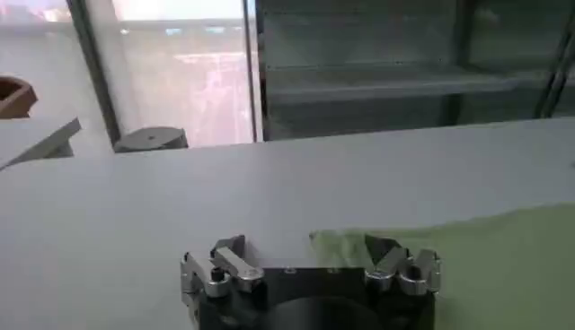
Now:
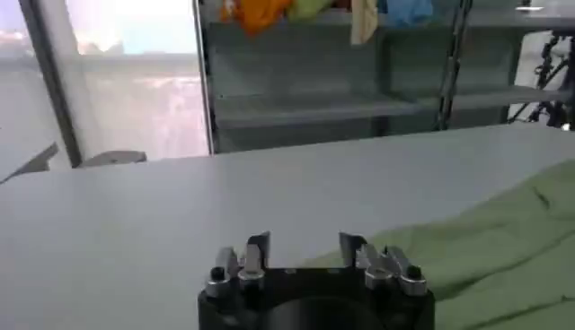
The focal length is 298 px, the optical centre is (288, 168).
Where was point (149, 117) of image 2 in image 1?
[190, 90]
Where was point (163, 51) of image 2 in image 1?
[206, 14]
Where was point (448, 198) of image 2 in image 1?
out of view
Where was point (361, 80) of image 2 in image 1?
[435, 49]
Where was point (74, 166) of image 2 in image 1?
[113, 141]
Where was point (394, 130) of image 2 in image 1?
[471, 111]
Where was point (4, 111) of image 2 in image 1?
[47, 81]
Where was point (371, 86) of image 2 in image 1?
[446, 57]
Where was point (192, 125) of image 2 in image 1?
[236, 99]
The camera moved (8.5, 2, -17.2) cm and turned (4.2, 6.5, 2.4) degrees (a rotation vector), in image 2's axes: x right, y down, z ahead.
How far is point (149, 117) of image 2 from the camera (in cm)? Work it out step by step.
In image 1: (190, 90)
Lens distortion: small
Corrected for the turn = (190, 90) rotated by (-4.2, -6.5, -2.4) degrees = (150, 115)
Shift in y = 115 - 117 = -2 px, too small to triangulate
Depth by eye ~ 154.3 cm
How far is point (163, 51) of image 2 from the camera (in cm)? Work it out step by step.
In image 1: (206, 14)
Lens distortion: small
Corrected for the turn = (206, 14) rotated by (-4.2, -6.5, -2.4) degrees = (166, 40)
Shift in y = 40 - 51 = -11 px
Pixels from centre = 40 - 168 = -128 px
Depth = (focal length * move down - pixels from centre * move ahead) / shift = (298 * 2 - (-128) * (-17.2)) / (-11) = (596 - 2201.6) / (-11) = -1605.6 / (-11) = 146.0 cm
